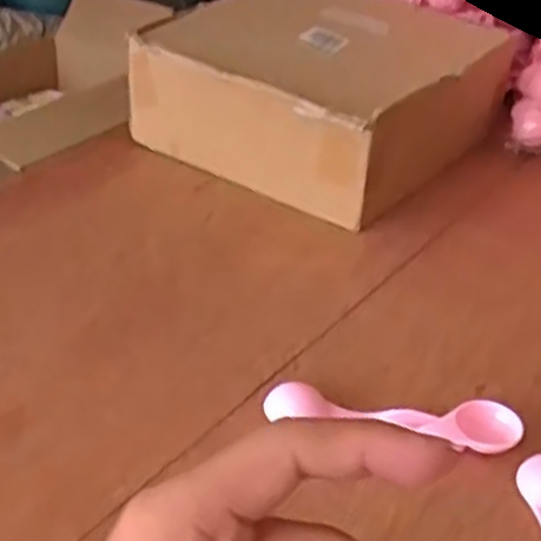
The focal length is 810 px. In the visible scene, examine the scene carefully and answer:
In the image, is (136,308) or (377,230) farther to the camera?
(377,230)

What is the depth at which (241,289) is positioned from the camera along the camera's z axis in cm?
58.3

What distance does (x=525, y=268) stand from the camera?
0.620 metres

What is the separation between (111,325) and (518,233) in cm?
33.9

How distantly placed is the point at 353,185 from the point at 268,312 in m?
0.142

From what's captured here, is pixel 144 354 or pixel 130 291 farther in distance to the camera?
pixel 130 291

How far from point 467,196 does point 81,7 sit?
2.280 meters

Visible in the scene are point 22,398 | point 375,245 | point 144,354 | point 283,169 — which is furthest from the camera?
point 283,169

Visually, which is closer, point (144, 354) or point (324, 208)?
point (144, 354)

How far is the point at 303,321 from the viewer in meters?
0.552

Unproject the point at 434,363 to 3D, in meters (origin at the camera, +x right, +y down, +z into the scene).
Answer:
(0.105, 0.060, 0.524)

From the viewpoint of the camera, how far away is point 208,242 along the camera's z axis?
2.088 ft

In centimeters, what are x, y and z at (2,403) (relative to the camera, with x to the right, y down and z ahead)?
(-15.5, 7.7, 45.9)

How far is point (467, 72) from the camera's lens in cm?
70.0

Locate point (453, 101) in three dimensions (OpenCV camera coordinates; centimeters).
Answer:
(15.4, -14.2, 70.1)

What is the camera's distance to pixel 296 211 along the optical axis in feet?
2.232

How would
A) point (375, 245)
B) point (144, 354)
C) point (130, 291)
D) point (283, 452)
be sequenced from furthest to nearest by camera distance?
point (375, 245) > point (130, 291) > point (144, 354) > point (283, 452)

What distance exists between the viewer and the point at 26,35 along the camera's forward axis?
103.32 inches

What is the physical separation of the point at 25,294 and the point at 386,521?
297mm

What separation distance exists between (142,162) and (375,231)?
0.235 m

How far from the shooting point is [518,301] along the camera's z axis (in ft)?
1.912

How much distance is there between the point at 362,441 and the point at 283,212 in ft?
1.591

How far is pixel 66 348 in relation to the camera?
513 millimetres
